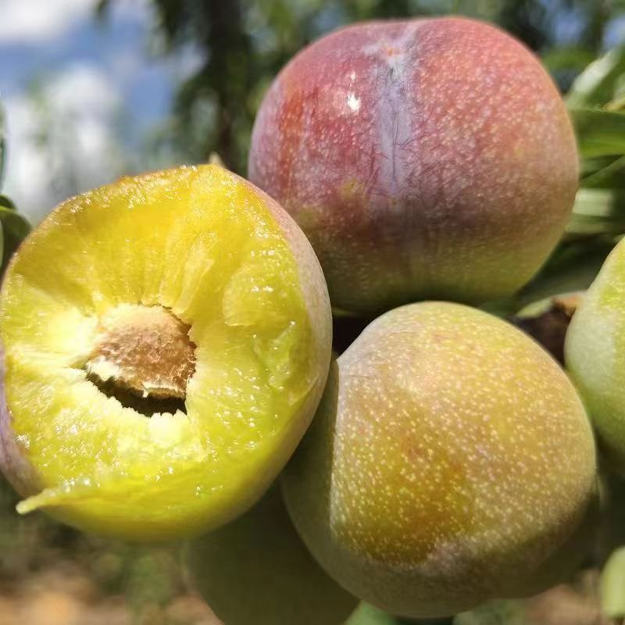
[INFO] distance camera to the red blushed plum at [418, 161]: 193mm
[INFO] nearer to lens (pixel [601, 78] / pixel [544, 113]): pixel [544, 113]
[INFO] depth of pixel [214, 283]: 178mm
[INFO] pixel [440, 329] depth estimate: 190mm
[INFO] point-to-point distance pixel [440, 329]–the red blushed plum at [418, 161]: 27mm
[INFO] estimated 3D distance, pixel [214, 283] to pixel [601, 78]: 104mm
